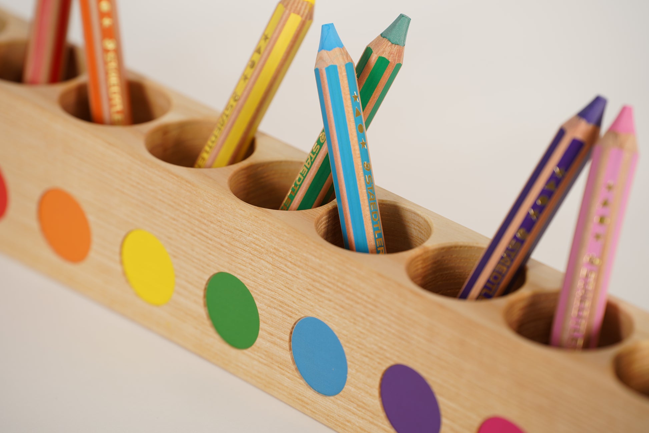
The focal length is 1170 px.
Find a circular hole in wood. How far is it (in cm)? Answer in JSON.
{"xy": [542, 315], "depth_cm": 41.6}
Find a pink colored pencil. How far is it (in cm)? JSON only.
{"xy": [597, 236], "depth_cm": 37.2}
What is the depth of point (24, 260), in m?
0.535
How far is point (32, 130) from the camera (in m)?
0.498
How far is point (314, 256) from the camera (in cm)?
42.3
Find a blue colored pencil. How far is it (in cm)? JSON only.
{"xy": [348, 145], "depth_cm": 41.6}
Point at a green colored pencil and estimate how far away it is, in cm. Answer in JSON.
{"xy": [371, 99], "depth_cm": 43.2}
